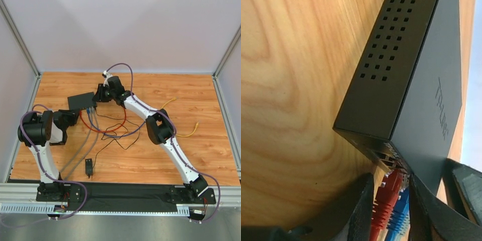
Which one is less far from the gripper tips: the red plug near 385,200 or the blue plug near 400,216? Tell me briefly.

The closer one is the red plug.

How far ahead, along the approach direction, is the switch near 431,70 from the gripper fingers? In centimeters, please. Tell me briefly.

It's 3.1 centimetres.

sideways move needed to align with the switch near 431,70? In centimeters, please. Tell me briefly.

Roughly 2.0 centimetres right for the switch near 431,70.

